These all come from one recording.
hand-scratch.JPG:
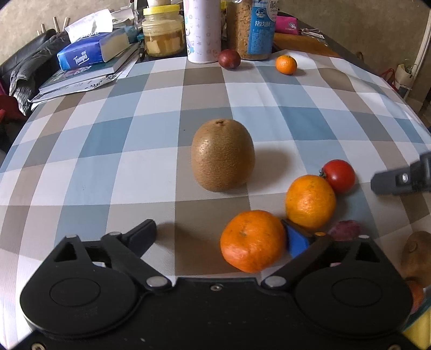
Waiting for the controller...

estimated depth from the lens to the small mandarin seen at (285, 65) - 0.29 meters.
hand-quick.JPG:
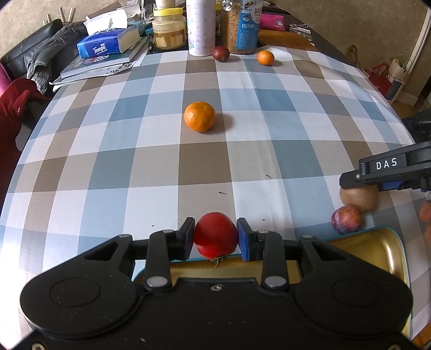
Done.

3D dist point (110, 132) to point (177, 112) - 0.11 meters.
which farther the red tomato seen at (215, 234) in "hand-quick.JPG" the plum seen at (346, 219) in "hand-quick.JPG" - The plum.
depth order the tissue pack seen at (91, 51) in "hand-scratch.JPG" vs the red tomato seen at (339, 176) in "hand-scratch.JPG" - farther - The tissue pack.
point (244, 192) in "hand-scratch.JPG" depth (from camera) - 0.18 meters.
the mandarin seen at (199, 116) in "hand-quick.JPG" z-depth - 0.25 meters.
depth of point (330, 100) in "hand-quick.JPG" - 0.34 meters.
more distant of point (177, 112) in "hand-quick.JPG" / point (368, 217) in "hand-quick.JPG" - Point (177, 112) in "hand-quick.JPG".
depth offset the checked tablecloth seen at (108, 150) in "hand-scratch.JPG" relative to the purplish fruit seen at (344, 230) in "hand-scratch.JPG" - 0.08 meters.
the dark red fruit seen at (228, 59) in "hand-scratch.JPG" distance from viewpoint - 0.29 meters.
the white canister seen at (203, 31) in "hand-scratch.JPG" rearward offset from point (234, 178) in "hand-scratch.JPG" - 0.13 meters.
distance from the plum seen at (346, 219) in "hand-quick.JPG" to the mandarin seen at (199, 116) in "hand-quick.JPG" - 0.22 meters.
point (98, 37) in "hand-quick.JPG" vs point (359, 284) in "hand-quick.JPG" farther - Point (98, 37) in "hand-quick.JPG".
